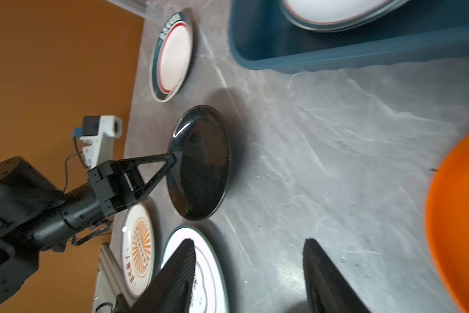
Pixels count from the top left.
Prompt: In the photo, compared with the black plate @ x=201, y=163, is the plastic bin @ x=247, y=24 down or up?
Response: up

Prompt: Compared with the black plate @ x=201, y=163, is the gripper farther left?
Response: nope

